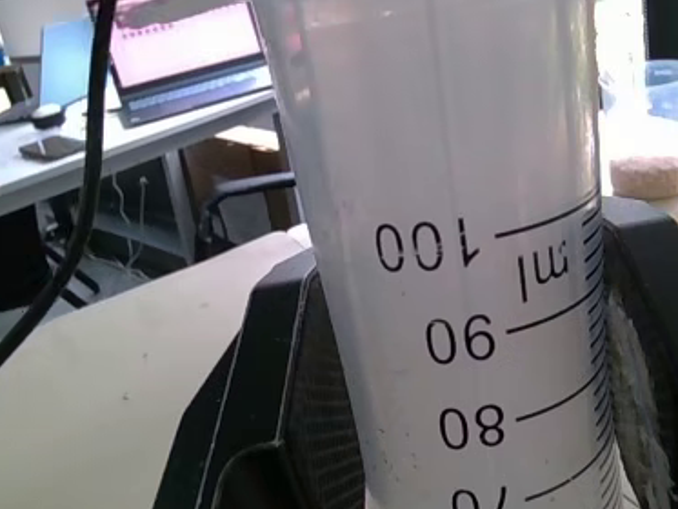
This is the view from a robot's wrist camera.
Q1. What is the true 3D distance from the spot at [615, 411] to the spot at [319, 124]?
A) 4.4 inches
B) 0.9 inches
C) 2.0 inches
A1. C

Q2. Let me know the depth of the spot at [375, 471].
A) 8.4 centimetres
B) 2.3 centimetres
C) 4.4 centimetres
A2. A

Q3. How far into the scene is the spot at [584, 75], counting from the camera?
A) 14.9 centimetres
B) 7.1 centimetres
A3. B

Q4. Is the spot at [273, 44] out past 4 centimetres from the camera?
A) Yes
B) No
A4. A

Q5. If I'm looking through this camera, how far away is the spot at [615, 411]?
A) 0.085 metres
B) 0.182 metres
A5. A

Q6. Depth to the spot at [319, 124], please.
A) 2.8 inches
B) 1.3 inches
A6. A

